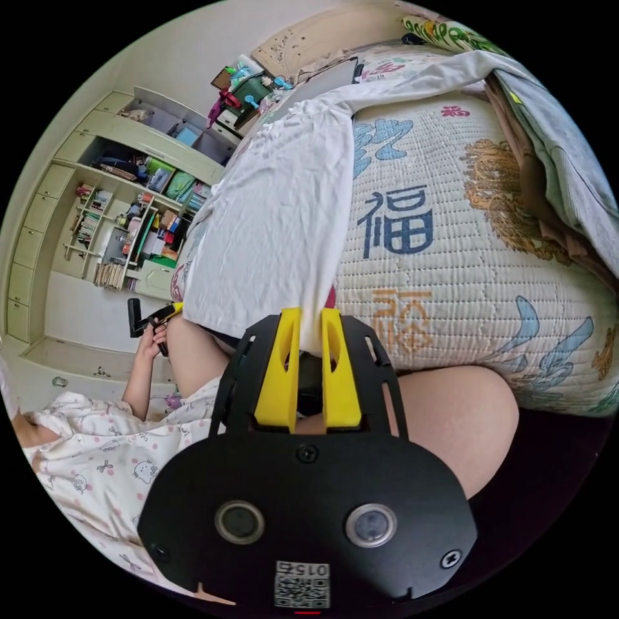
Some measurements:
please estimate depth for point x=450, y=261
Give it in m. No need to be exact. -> 0.16 metres
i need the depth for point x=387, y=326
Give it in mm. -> 215 millimetres
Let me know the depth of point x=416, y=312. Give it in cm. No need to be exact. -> 19 centimetres
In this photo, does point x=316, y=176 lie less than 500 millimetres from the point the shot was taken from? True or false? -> True
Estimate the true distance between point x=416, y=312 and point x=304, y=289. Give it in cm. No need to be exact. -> 15 centimetres
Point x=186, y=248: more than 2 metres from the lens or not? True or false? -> False
